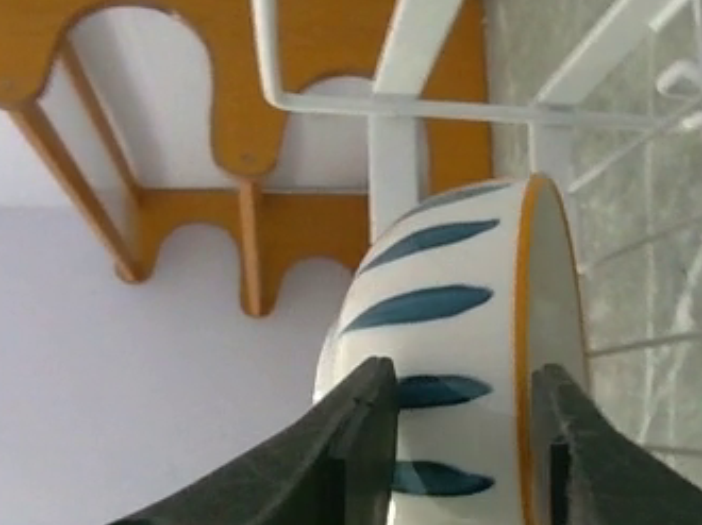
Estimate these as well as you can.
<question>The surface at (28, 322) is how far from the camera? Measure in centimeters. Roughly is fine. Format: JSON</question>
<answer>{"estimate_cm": 101}</answer>
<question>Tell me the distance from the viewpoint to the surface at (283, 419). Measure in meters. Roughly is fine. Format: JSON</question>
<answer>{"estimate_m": 1.01}</answer>
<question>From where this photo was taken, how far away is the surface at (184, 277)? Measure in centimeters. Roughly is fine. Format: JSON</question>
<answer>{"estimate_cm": 103}</answer>
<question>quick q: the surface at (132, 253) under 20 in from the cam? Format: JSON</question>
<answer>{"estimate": false}</answer>
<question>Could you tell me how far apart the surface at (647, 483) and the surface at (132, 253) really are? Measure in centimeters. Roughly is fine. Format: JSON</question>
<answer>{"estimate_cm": 91}</answer>
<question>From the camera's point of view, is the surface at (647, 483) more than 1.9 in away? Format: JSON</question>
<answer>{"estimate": true}</answer>
